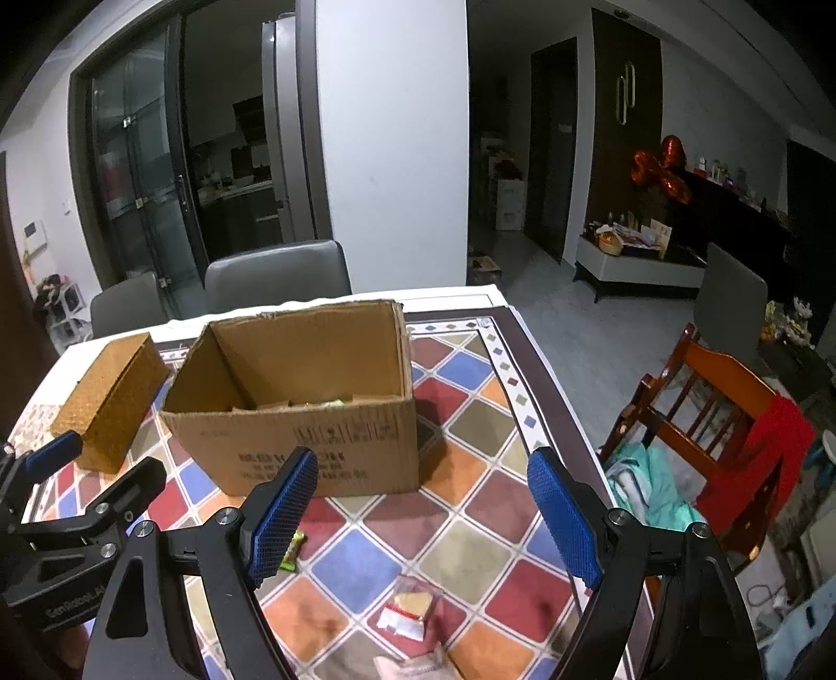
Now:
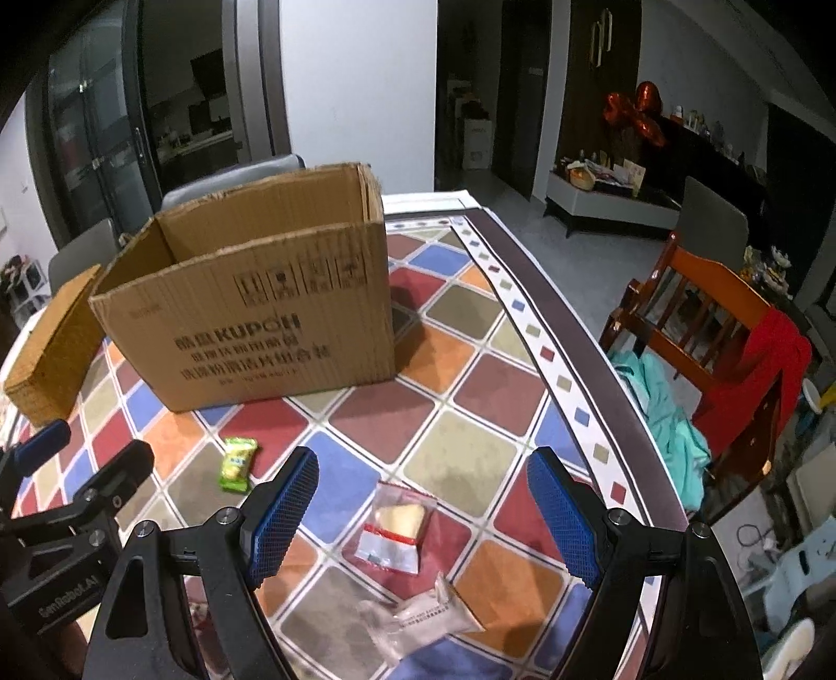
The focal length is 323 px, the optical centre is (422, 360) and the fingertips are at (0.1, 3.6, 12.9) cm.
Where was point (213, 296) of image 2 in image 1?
[273, 435]
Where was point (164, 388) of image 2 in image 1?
[223, 480]
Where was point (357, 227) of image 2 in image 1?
[391, 404]
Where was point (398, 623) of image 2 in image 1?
[404, 674]
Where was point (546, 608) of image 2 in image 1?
[519, 672]
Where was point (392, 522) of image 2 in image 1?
[407, 604]
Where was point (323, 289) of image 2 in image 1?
[364, 439]
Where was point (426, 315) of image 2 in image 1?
[448, 431]
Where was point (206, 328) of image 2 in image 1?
[266, 452]
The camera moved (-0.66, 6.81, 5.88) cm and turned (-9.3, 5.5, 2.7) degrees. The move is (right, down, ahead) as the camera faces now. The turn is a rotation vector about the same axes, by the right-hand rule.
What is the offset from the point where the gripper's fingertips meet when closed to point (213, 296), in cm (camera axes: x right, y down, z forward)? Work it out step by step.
In image 1: (273, 435)
Lens distortion: too large to triangulate
Depth ≈ 16.8 cm
Right of the camera ≈ -13.1 cm
Down from the camera ≈ -4.0 cm
Offset = (right, down, depth) − fingertips = (-13.1, -4.0, 16.8) − (0.1, 3.6, 12.9) = (-13.2, -7.6, 3.9) cm
Between the fingers? no
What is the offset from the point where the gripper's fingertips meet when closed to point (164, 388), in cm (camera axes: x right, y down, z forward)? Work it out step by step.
In image 1: (223, 480)
Lens distortion: too large to triangulate
Depth ≈ 21.5 cm
Right of the camera ≈ -22.6 cm
Down from the camera ≈ 2.5 cm
Offset = (right, down, depth) − fingertips = (-22.6, 2.5, 21.5) − (0.1, 3.6, 12.9) = (-22.7, -1.1, 8.6) cm
Between the fingers? no
